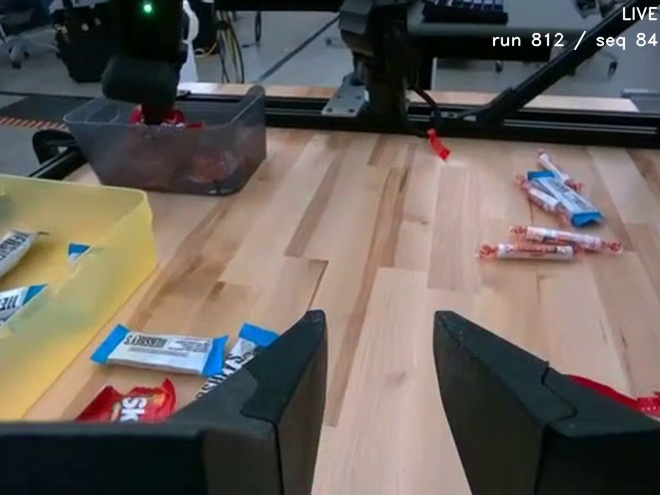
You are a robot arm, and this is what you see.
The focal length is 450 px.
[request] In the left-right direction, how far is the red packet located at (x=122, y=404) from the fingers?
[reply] 146 millimetres to the left
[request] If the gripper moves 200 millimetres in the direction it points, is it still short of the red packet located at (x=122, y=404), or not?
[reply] no
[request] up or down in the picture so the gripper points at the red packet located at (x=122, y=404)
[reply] down
